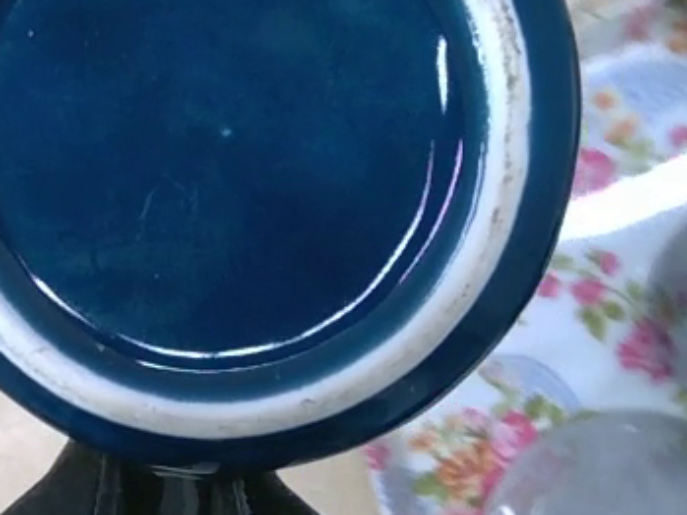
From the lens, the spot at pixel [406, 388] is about 0.098 m away.
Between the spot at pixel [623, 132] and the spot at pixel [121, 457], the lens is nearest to the spot at pixel [121, 457].
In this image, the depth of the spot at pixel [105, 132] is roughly 0.099 m.
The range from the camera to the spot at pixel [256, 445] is 0.097 m.
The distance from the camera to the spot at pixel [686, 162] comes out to 0.277 m.
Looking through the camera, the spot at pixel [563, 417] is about 0.279 m away.
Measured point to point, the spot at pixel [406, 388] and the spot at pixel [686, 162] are 0.205 m apart.
